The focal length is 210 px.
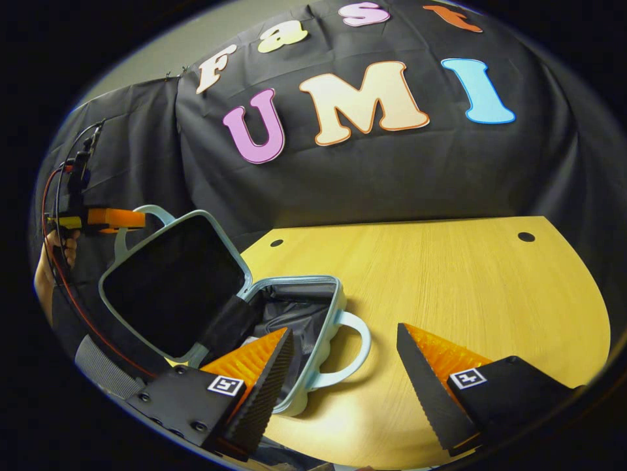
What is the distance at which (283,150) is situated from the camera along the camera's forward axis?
69.9 centimetres

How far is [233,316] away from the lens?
14.99 inches

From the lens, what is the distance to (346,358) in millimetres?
298

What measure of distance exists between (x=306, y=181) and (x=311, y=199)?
0.079m

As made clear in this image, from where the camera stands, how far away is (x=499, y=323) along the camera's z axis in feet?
0.751

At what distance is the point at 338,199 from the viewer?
722mm

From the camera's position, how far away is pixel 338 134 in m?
0.604

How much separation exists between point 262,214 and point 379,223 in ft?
1.584

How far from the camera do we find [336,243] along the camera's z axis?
2.210 ft

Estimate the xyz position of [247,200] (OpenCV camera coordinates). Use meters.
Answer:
(-0.291, -0.171, 0.871)

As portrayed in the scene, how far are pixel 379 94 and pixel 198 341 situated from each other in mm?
855

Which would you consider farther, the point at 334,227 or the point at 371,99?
the point at 334,227

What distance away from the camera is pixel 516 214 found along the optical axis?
472mm

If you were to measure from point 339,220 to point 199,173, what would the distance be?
75.0 cm

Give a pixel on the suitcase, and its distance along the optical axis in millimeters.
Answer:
(309, 307), 414 millimeters

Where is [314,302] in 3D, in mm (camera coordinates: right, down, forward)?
(-1, 158, 416)

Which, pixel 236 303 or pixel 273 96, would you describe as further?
pixel 273 96

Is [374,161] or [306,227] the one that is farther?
[306,227]
